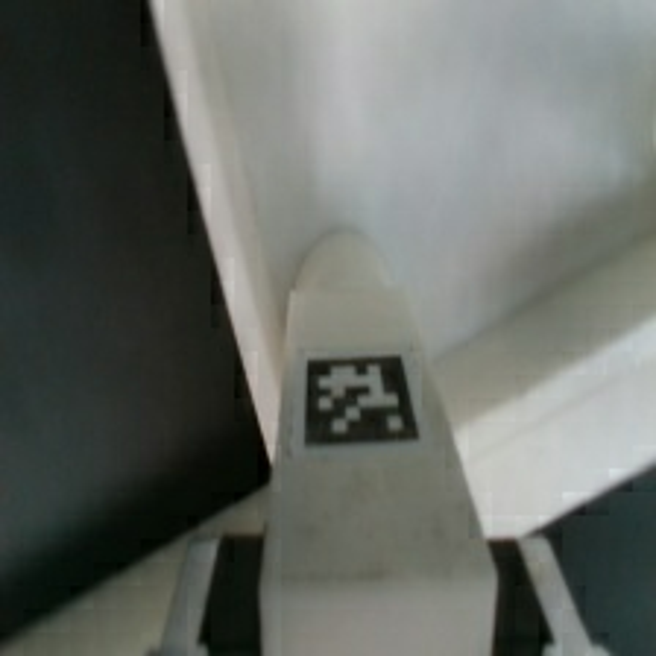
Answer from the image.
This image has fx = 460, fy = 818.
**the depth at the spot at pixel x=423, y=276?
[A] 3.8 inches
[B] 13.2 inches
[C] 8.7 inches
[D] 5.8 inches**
D

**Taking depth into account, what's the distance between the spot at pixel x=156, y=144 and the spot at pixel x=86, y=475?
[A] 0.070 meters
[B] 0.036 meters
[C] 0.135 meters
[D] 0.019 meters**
A

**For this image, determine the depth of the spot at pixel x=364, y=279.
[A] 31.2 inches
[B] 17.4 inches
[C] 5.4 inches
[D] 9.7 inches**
C

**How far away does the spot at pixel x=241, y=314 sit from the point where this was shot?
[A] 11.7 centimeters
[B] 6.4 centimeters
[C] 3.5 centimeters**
A

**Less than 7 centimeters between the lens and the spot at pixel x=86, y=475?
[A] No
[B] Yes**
A

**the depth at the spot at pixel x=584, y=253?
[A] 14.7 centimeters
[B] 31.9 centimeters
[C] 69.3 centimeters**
A

